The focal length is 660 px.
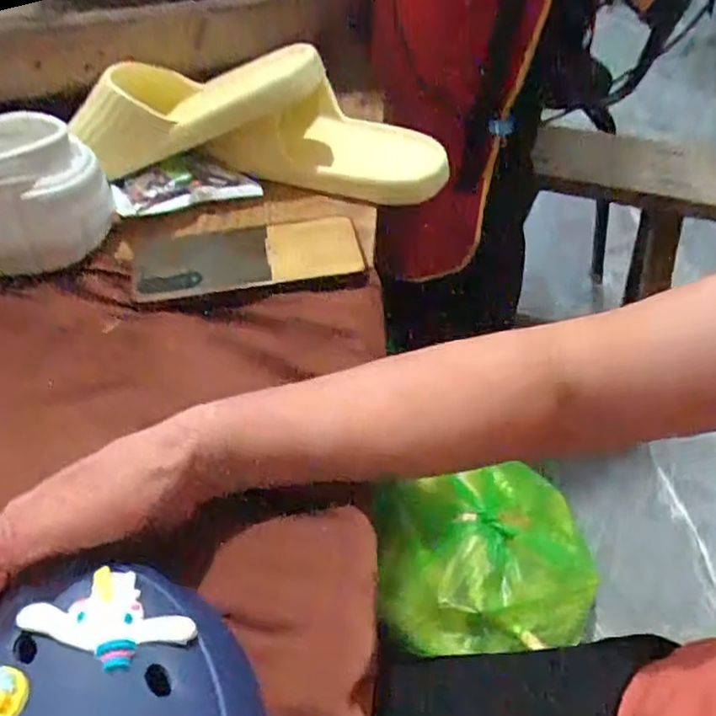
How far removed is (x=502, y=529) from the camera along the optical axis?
2.682 feet

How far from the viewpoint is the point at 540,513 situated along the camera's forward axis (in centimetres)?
86.6

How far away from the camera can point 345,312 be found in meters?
0.444

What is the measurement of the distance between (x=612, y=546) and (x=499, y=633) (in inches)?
12.32

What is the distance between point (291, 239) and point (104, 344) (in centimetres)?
14.9

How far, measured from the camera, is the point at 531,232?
4.066 ft

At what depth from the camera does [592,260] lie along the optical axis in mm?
1401

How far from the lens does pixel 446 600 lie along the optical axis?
761 mm

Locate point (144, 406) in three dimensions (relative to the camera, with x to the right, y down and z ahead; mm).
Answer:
(-134, 30, 413)

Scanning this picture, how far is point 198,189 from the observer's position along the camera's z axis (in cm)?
52.1

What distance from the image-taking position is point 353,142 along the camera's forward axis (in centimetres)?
60.1

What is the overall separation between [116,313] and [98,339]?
0.082 feet

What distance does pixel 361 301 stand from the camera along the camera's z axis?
1.469 ft

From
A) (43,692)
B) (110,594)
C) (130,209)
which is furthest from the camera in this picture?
(130,209)

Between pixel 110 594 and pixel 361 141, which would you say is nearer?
pixel 110 594

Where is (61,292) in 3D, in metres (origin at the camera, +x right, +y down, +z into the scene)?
(-0.210, -0.046, 0.467)

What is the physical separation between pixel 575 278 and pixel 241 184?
1.056 meters

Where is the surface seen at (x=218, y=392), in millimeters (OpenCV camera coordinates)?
(-88, 22, 415)

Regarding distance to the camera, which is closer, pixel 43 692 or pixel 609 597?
pixel 43 692

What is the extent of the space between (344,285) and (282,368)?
7.6 centimetres

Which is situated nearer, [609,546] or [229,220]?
[229,220]

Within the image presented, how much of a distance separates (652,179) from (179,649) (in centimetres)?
92.1

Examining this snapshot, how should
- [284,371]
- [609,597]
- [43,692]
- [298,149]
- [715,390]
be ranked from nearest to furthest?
[43,692], [715,390], [284,371], [298,149], [609,597]
